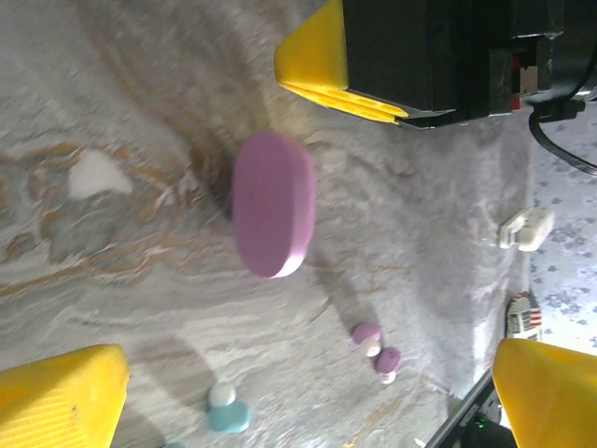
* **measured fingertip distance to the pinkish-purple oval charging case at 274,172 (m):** 0.07
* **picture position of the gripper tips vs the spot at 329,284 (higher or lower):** lower
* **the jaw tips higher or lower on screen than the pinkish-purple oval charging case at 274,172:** lower
